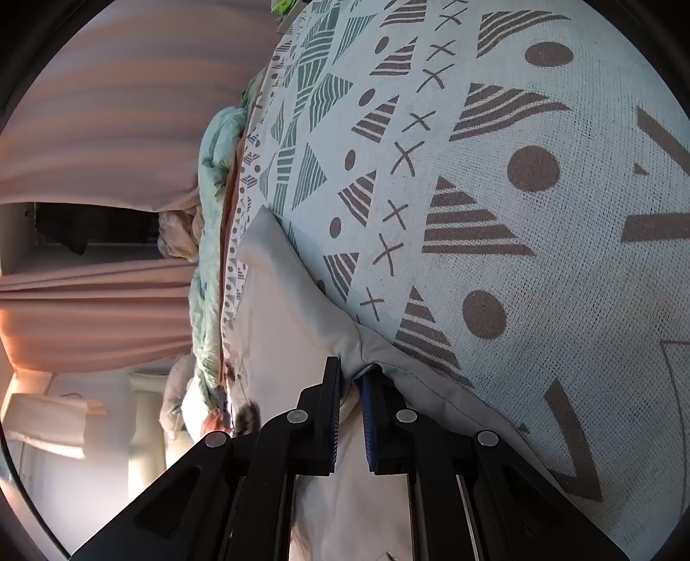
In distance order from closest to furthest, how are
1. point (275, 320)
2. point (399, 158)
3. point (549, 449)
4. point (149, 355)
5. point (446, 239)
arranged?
point (549, 449) < point (446, 239) < point (399, 158) < point (275, 320) < point (149, 355)

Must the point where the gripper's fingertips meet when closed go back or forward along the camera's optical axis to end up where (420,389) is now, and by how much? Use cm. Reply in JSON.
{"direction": "back", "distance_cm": 3.4}

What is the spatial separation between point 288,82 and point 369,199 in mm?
317

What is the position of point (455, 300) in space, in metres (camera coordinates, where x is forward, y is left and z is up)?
(0.088, -0.037, -0.001)

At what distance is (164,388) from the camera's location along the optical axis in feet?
4.822

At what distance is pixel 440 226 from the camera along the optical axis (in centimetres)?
9.2

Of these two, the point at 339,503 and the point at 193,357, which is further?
the point at 193,357

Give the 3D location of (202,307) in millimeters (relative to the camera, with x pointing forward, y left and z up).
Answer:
(1189, 730, -54)

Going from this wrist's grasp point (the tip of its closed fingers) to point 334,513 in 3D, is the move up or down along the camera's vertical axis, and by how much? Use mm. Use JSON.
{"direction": "down", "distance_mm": 119}

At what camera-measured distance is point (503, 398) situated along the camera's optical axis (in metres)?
0.070

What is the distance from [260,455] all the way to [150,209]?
1.386 m

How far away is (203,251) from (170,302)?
51.8cm

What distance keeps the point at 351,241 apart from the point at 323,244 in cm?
4.1

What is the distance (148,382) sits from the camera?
143.4 centimetres

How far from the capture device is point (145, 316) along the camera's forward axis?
1.292m

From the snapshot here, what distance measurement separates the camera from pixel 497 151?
0.068 metres

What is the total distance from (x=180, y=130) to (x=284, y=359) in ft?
4.381

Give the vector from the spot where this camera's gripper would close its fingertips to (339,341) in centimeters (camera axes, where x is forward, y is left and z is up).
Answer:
(1.0, 0.6, 1.3)

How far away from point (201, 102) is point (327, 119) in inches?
50.48

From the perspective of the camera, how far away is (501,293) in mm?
72

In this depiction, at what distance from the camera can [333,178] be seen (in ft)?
0.573

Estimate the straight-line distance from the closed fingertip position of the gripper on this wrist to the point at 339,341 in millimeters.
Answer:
17

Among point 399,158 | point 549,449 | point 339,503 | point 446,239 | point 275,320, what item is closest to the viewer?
point 549,449

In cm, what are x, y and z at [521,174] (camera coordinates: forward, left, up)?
(6.2, -5.2, 3.7)

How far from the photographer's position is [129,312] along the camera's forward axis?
121.7 centimetres

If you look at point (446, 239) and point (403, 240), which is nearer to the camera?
point (446, 239)

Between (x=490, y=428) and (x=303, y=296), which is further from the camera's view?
(x=303, y=296)
